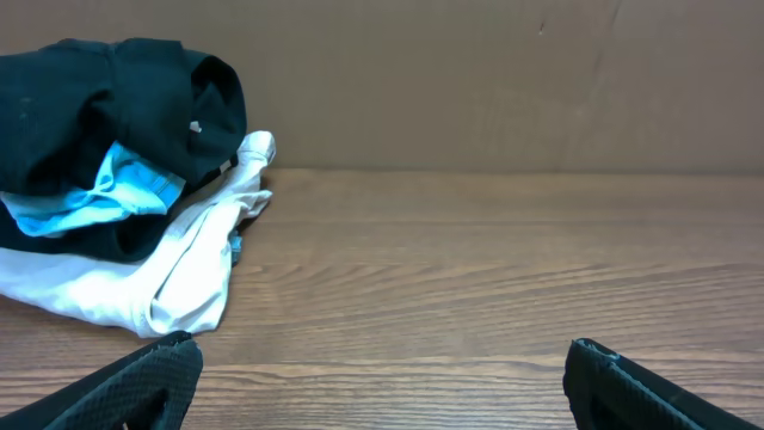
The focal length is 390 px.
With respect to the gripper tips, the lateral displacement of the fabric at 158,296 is 18 cm to the left.
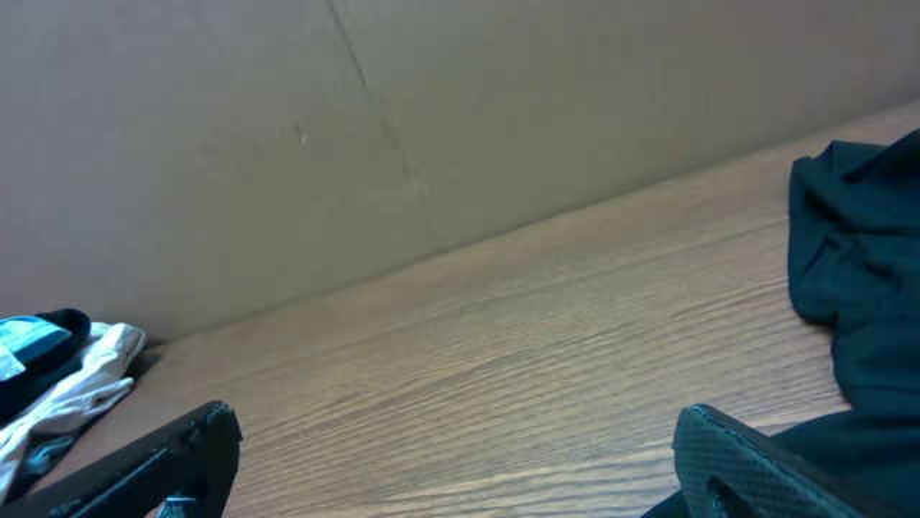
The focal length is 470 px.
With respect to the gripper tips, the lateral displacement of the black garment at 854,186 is 32 cm to the right.
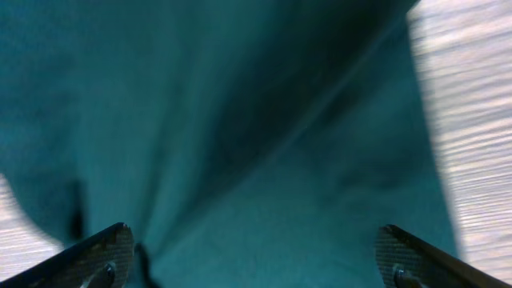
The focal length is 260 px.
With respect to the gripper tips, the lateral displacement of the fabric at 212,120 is 3 cm to the left.
